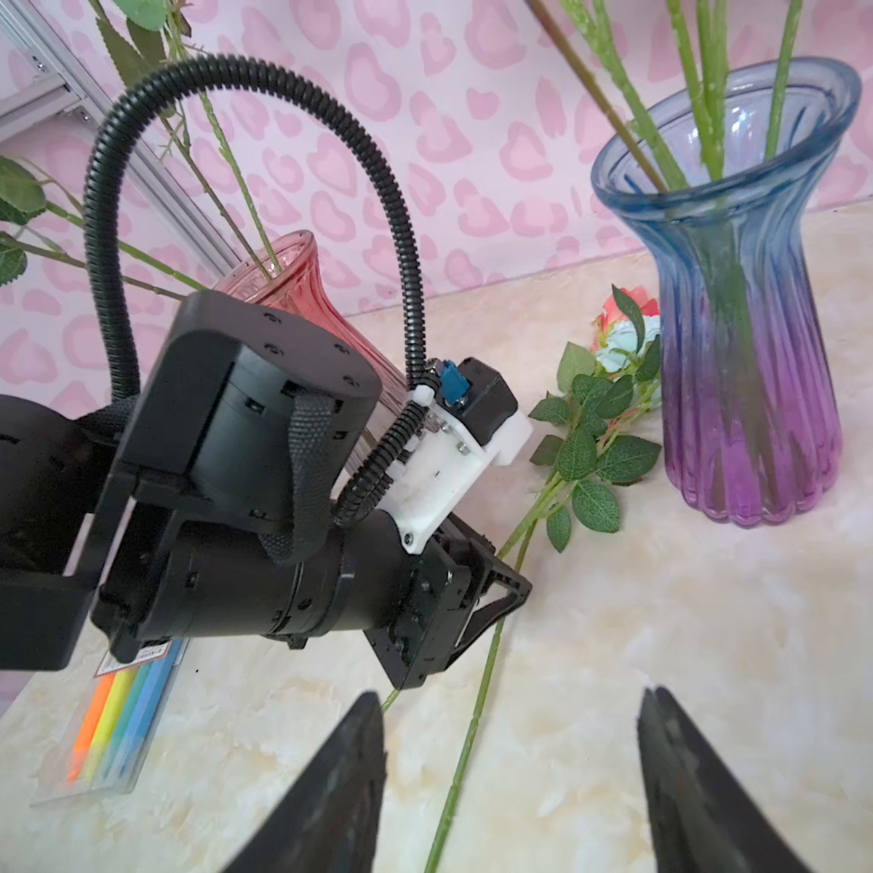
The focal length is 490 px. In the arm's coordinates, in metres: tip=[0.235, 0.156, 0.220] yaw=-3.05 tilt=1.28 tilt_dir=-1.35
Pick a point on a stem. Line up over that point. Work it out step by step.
Stem: pixel (777, 95)
Where the gripper would land: (688, 857)
Gap right in the image ≈ 0.129 m
Gap up in the image ≈ 0.210 m
Image right, in the arm's axes = (cos(yaw), sin(yaw)) = (cos(-3.05), sin(-3.05)) = (-0.996, -0.091)
Image up, in the arm's axes = (-sin(yaw), cos(yaw)) = (0.091, -0.996)
Move = gap right * image right + gap up * image up = 0.129 * (-0.996, -0.091) + 0.210 * (0.091, -0.996) = (-0.109, -0.221) m
Target = tip + move = (0.235, 0.156) + (-0.109, -0.221) = (0.126, -0.065) m
Distance to move = sqrt((-0.109)^2 + (-0.221)^2) = 0.246 m
Lined up before moving (within 0.02 m)? 0.246 >= 0.02, so no
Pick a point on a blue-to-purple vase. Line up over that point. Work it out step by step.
Blue-to-purple vase: pixel (753, 434)
Where the gripper would land: (688, 857)
Gap right in the image ≈ 0.090 m
Gap up in the image ≈ 0.157 m
Image right, in the arm's axes = (cos(yaw), sin(yaw)) = (cos(-3.05), sin(-3.05)) = (-0.996, -0.091)
Image up, in the arm's axes = (-sin(yaw), cos(yaw)) = (0.091, -0.996)
Move = gap right * image right + gap up * image up = 0.090 * (-0.996, -0.091) + 0.157 * (0.091, -0.996) = (-0.075, -0.165) m
Target = tip + move = (0.235, 0.156) + (-0.075, -0.165) = (0.160, -0.009) m
Distance to move = sqrt((-0.075)^2 + (-0.165)^2) = 0.181 m
Lined up before moving (within 0.02 m)? 0.181 >= 0.02, so no
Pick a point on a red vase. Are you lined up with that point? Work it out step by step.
Red vase: pixel (292, 292)
Where the gripper would land: (688, 857)
Gap right in the image ≈ -0.167 m
Gap up in the image ≈ 0.287 m
Image right, in the arm's axes = (cos(yaw), sin(yaw)) = (cos(-3.05), sin(-3.05)) = (-0.996, -0.091)
Image up, in the arm's axes = (-sin(yaw), cos(yaw)) = (0.091, -0.996)
Move = gap right * image right + gap up * image up = -0.167 * (-0.996, -0.091) + 0.287 * (0.091, -0.996) = (0.192, -0.271) m
Target = tip + move = (0.235, 0.156) + (0.192, -0.271) = (0.427, -0.115) m
Distance to move = sqrt(0.192^2 + (-0.271)^2) = 0.332 m
Lined up (within 0.02 m)? 0.332 >= 0.02, so no
